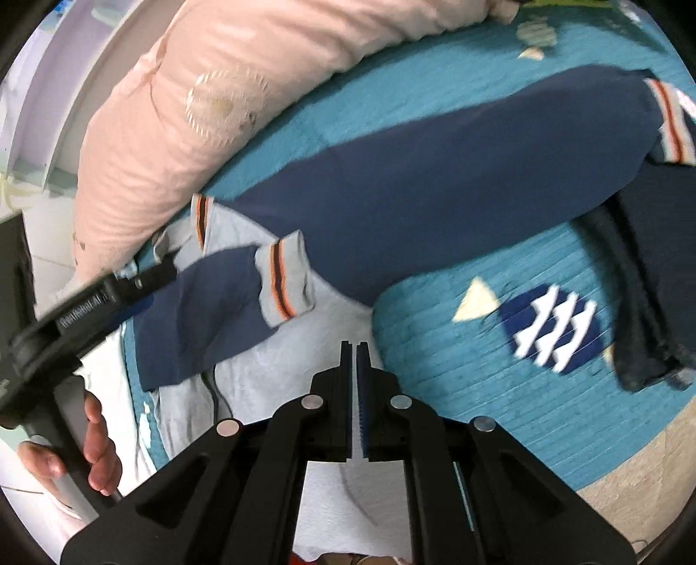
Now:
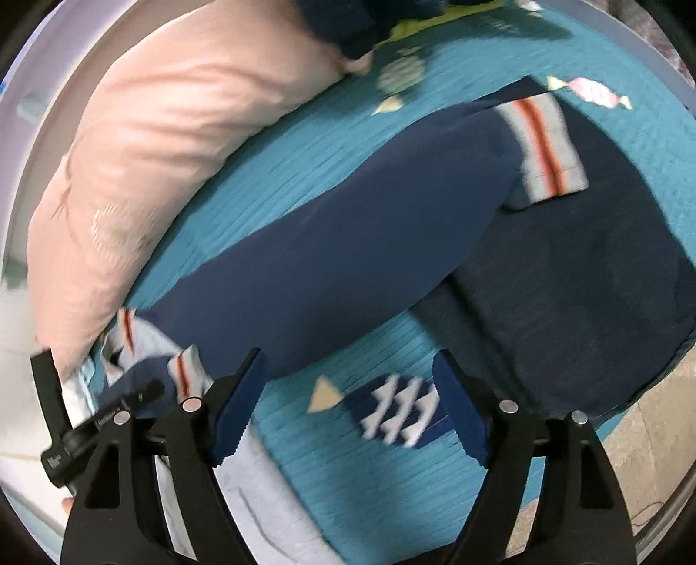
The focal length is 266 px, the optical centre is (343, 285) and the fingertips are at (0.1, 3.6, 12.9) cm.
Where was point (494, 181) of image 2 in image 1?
[645, 131]
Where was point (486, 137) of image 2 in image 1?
[637, 96]
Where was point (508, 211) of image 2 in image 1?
[650, 161]
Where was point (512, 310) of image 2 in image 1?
[657, 239]
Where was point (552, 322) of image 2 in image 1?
[685, 257]
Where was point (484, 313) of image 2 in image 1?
[638, 236]
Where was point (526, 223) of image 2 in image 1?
[662, 174]
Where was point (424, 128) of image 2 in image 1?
[585, 73]
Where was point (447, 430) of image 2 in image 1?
[594, 355]
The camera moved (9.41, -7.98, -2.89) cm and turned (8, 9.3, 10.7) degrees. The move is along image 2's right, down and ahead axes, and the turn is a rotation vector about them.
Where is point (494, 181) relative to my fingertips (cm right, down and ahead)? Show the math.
Same point in image 1: (645, 131)
Lens distortion: too large to triangulate
Depth by eye ≈ 16.7 cm
Right of the camera ≈ 11.5 cm
Down from the camera ≈ -7.8 cm
From the fingertips = (right, down, depth) - fingertips = (11.5, -7.8, 16.7) - (0.1, 3.6, 12.9) = (11.4, -11.4, 3.8) cm
Between the fingers? no
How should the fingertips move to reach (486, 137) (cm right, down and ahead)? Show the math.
Same point in image 1: (637, 96)
Lens distortion: too large to triangulate
Depth by eye ≈ 15.8 cm
Right of the camera ≈ 11.0 cm
Down from the camera ≈ -11.2 cm
From the fingertips = (right, down, depth) - fingertips = (11.0, -11.2, 15.8) - (0.1, 3.6, 12.9) = (10.9, -14.8, 2.9) cm
Between the fingers? no
